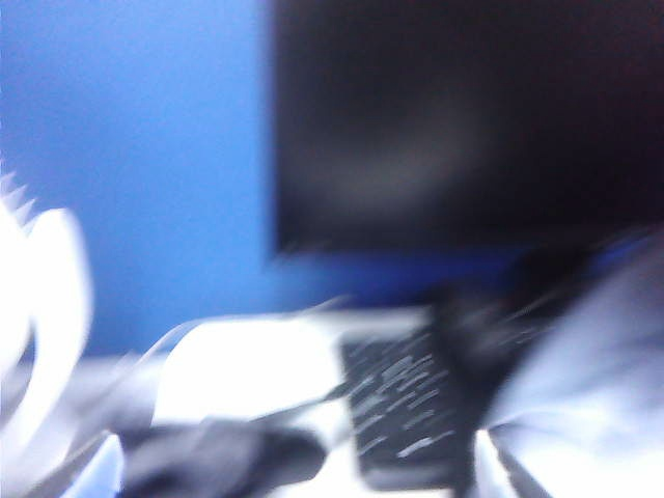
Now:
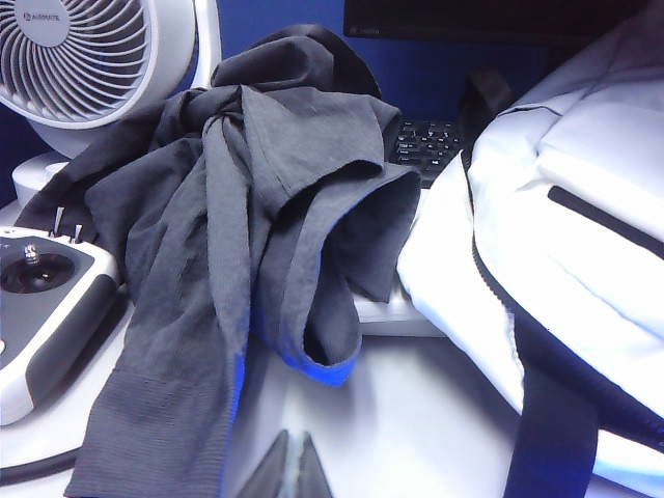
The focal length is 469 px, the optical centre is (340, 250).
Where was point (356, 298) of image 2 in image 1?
out of view
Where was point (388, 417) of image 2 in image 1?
out of view
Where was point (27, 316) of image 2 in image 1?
out of view
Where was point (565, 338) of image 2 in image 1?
out of view
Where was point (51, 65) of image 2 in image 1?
out of view
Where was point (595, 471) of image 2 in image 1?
out of view
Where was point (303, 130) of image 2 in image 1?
out of view
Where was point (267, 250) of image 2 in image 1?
out of view
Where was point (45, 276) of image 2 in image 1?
out of view
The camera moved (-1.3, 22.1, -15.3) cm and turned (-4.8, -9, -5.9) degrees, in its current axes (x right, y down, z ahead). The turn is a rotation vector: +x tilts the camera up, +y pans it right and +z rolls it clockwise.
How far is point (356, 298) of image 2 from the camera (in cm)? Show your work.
Same point in image 1: out of view, so can't triangulate
Estimated depth ≈ 30.2 cm
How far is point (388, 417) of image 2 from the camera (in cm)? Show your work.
Same point in image 1: out of view, so can't triangulate
Estimated depth ≈ 29.0 cm
